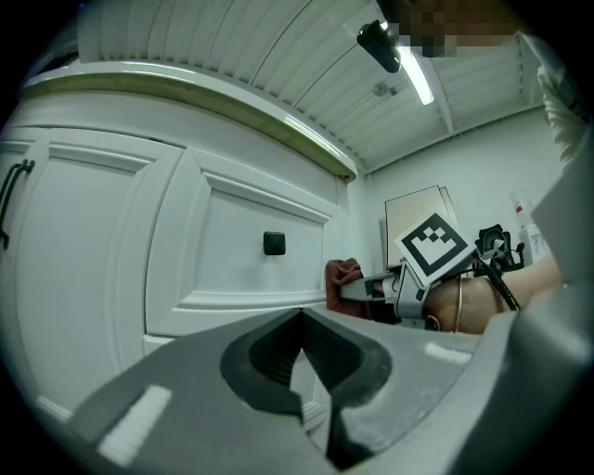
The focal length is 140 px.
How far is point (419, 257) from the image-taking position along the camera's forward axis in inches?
4.51

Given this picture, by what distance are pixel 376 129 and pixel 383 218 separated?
1.57 metres

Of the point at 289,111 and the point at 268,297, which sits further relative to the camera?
the point at 289,111

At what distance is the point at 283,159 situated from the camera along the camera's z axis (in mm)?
237

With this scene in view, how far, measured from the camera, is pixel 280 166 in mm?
230

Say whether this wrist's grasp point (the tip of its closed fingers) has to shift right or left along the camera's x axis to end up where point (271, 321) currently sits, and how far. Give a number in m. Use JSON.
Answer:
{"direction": "left", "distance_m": 0.026}

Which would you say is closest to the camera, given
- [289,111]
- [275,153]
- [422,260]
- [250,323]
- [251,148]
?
[250,323]

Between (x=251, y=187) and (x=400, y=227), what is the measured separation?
2191 millimetres

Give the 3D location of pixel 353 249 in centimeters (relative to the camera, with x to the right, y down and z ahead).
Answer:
(80.3, 15.9, 196.2)

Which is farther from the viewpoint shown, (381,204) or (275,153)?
(381,204)

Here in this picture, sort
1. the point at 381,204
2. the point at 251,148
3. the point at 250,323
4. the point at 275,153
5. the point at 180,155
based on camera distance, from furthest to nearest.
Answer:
the point at 381,204
the point at 275,153
the point at 251,148
the point at 180,155
the point at 250,323

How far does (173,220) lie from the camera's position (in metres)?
0.12

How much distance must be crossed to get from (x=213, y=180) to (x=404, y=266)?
24.1cm

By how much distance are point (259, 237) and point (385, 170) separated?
10.510 feet

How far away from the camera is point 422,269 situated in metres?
0.11

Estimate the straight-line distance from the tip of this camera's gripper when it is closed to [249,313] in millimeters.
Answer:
88

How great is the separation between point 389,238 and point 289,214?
2.08m

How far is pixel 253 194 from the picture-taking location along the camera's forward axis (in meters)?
0.18

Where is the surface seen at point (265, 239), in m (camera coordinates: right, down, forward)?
(-0.041, 0.002, 0.174)

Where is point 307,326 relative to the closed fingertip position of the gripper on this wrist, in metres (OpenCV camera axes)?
(-0.001, 0.013, -0.014)

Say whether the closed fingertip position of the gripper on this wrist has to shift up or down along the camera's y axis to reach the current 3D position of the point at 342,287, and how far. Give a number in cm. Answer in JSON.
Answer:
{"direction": "down", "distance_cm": 2.4}

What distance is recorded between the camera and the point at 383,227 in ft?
7.44

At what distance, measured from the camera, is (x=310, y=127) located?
1843 millimetres

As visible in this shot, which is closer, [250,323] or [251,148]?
[250,323]

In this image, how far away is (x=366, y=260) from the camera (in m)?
2.12

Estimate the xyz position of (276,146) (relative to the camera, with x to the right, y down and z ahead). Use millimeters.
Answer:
(-41, -173, 233)

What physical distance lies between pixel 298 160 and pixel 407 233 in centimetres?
23.3
